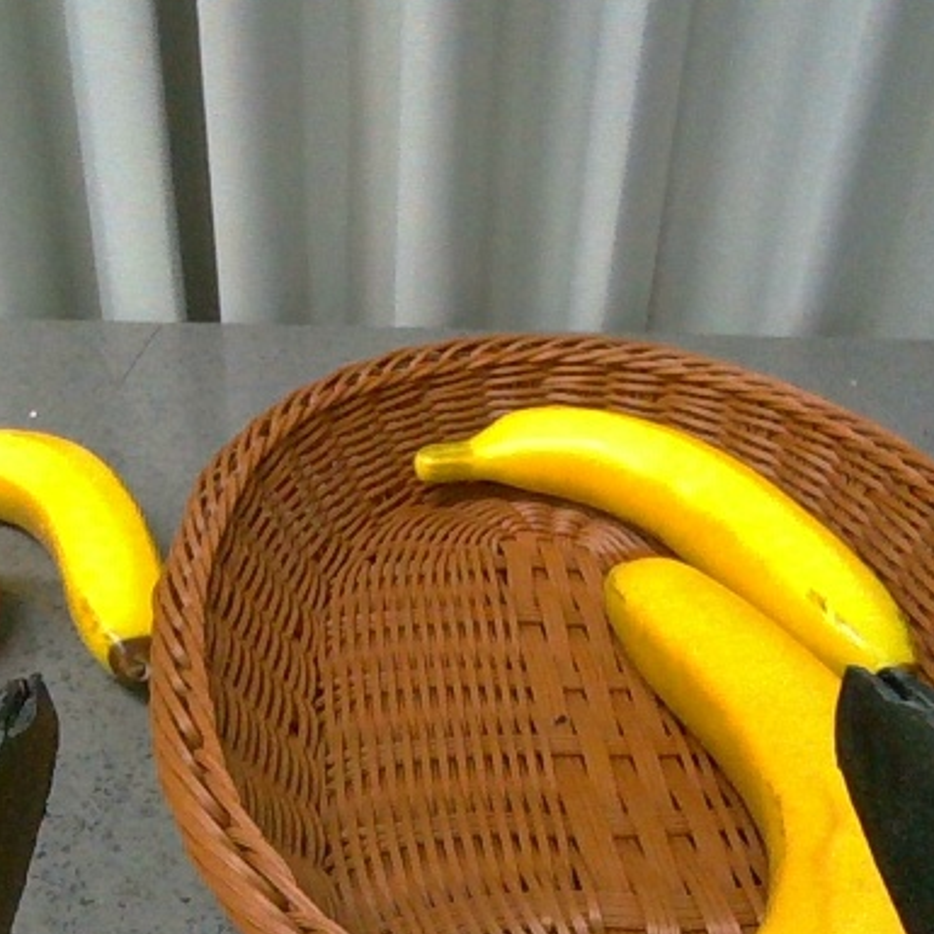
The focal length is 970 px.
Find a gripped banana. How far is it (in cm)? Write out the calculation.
Location: (653, 474)
Opposite edges: (488, 425), (902, 617)
Apparent span = √((902 − 488)² + (617 − 425)²) = 456 px
Real span ≈ 16.4 cm
Distance = focal length × real span ÷ apparent span = 970 × 16.4 ÷ 456 = 34.9 cm
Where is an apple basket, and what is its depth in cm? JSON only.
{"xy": [447, 813], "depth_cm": 26.7}
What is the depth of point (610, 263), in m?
0.61
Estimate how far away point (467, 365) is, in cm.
40.8
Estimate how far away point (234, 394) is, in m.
0.53
